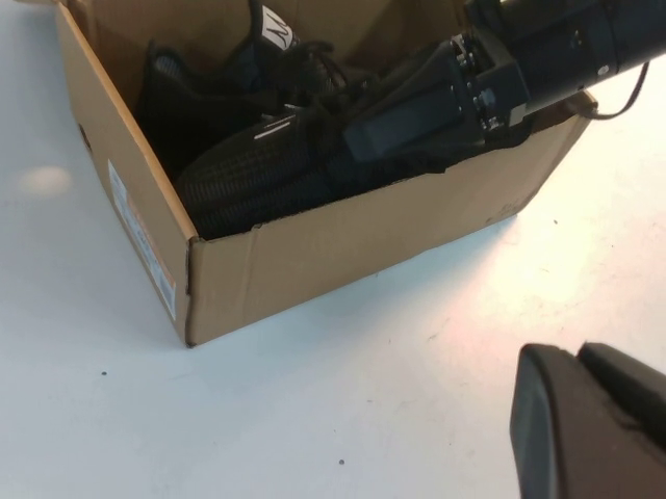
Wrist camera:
**Work out whether the spot at (79, 47) or the spot at (437, 296) is the more distant one.**
spot at (437, 296)

**Looking at this photo, what's the depth of the box at (343, 244)? (in mm)**
414

**Between the box at (343, 244) and the spot at (598, 405), what's the distance? (in mm)**
341

**Note to self: check how much farther the spot at (413, 261) is from the camera than the spot at (598, 405). (in mm)**
432

**The spot at (253, 219) is how far from the camera? (in mm)**
379

